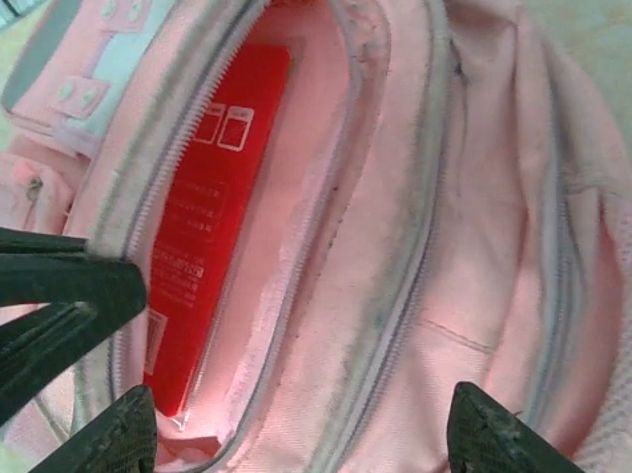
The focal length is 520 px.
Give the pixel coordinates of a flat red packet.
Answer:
(214, 205)

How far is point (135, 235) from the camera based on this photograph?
0.132 meters

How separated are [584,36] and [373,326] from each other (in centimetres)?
19.2

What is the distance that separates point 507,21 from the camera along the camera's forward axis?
7.96 inches

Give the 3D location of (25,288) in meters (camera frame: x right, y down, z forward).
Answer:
(-0.060, 0.011, 0.106)

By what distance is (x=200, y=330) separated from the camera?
167 mm

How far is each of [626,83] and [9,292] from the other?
25.6cm

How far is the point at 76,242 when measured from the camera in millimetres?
127

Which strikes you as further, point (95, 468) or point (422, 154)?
point (422, 154)

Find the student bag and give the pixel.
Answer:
(462, 251)

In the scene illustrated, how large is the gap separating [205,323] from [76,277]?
6.0cm

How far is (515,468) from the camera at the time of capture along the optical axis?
7.0 cm

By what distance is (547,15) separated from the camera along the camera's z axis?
26.0 cm

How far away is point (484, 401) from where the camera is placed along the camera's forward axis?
0.083 metres

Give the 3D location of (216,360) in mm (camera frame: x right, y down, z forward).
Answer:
(-32, 39, 165)

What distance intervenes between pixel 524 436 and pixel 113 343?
0.337ft

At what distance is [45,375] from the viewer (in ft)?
0.384

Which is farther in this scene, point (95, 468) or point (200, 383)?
point (200, 383)

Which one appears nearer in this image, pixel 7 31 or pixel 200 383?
pixel 200 383
